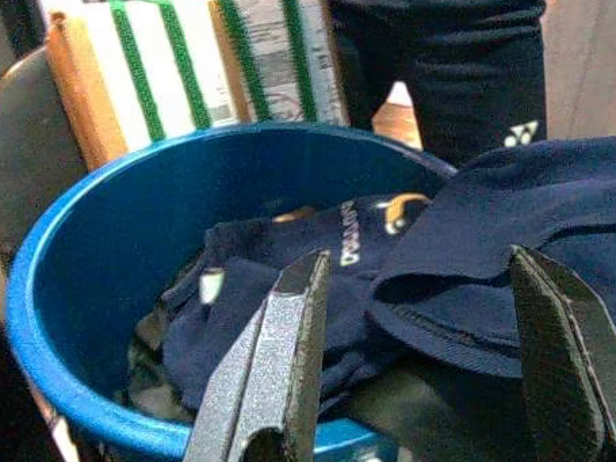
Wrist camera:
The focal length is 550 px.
Operator: Of point x=68, y=248 and point x=475, y=171, which lies nearer to the camera? Tell me briefly.
Robot: Point x=475, y=171 is closer.
Operator: Has point x=421, y=296 got more than 20 inches of space between it and the camera? Yes or no?
Robot: No
Operator: Okay, point x=432, y=267 versus point x=513, y=164: which one's closer to the camera? Tell me briefly.
Robot: Point x=432, y=267 is closest.
Operator: What depth would a depth sensor at the camera report for point x=263, y=110? Roughly is fine. Tell me briefly.
Robot: The camera is 20 inches from point x=263, y=110.
Operator: I'd like to know the distance between point x=513, y=164 and point x=432, y=267. Roughly is fine. Tell me briefly.
Robot: Straight line: 3 inches.
